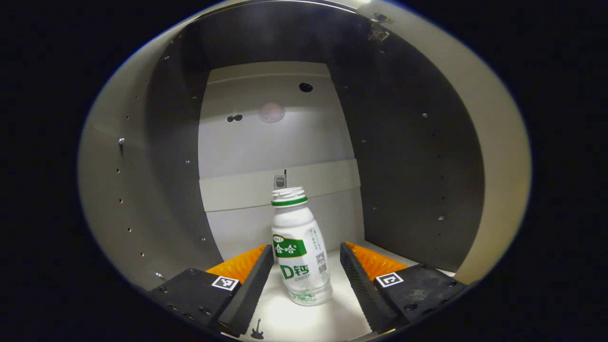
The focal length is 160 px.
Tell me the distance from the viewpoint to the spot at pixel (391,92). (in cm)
18.5

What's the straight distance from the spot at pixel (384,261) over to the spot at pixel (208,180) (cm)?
32.9

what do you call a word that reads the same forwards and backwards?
it's called a palindrome.

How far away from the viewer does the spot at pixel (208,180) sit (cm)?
27.6

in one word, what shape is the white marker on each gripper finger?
square

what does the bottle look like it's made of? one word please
plastic

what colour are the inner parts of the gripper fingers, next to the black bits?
orange

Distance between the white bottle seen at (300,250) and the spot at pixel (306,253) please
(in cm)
0.9

